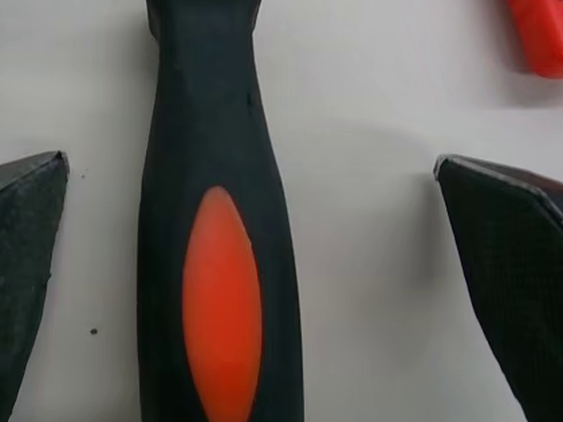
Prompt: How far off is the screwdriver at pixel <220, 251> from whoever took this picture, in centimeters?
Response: 8.0 centimeters

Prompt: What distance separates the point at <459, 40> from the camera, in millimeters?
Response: 119 millimeters

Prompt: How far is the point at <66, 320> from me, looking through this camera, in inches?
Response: 3.6 inches

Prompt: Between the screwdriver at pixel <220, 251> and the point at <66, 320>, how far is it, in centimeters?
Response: 3.4 centimeters

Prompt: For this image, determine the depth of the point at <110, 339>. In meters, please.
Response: 0.093 meters

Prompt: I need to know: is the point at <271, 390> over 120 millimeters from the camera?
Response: No

